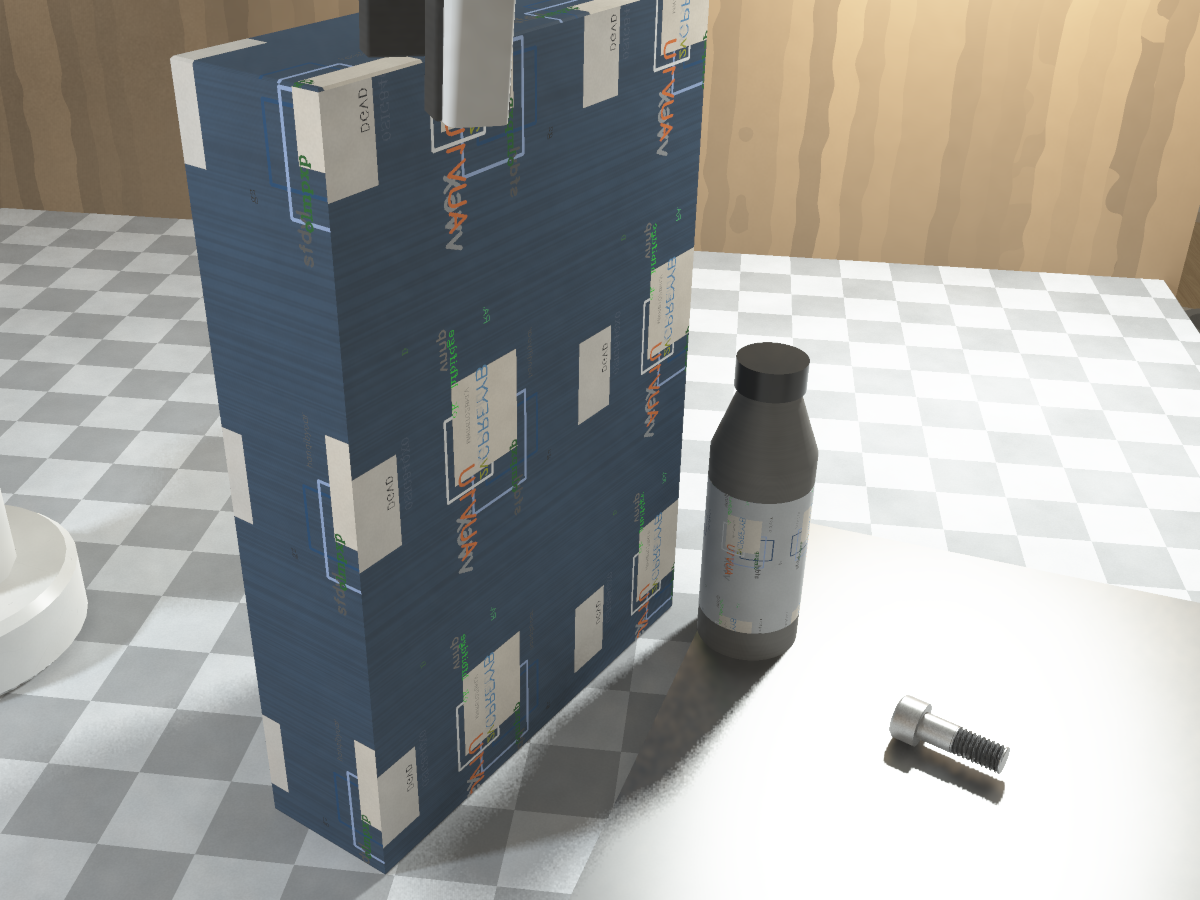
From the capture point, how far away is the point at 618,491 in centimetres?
53.6

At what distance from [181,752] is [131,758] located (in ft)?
0.063

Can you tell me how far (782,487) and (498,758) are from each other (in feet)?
0.519

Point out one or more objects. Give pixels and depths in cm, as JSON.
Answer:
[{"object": "bolt", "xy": [944, 734], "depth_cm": 52.4}]

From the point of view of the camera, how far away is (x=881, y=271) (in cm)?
98.7

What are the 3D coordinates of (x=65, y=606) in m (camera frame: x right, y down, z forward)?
(-0.233, 0.068, 0.570)

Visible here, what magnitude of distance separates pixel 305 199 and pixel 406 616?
14.9 cm

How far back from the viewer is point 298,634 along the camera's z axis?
441mm

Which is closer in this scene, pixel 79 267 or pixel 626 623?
pixel 626 623

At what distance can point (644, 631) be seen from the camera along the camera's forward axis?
0.599m

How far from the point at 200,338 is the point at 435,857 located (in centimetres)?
48.3

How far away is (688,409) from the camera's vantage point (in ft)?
2.588

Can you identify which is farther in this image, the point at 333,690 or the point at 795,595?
the point at 795,595

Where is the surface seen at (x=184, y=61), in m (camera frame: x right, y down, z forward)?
(-0.113, -0.106, 0.356)

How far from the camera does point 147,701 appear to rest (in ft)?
1.812

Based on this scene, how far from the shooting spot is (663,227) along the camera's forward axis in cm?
50.2

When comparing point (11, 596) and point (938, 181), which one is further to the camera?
point (938, 181)

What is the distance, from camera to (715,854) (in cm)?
48.4
